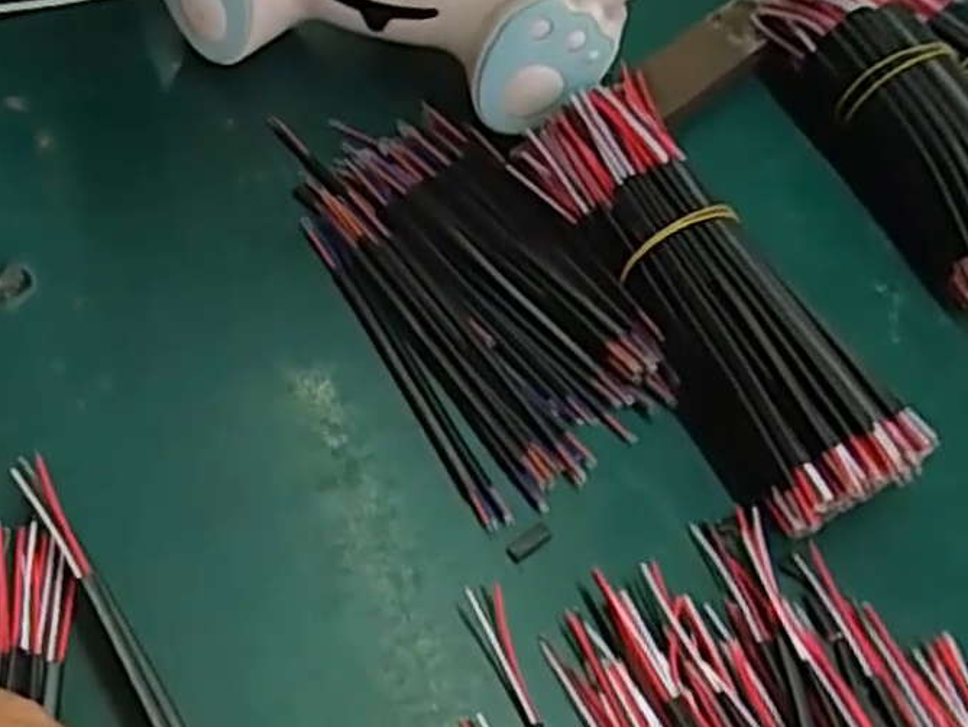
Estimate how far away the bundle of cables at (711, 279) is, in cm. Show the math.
Endpoints: (547, 120), (864, 504)
Real size ≈ 17.8 cm
Apparent size = √((864 - 547)² + (504 - 120)²) = 498 px
Focal length ≈ 1010 px
Distance from the camera = focal length × real size / apparent size = 1010 × 17.8 / 498 = 36.1 cm
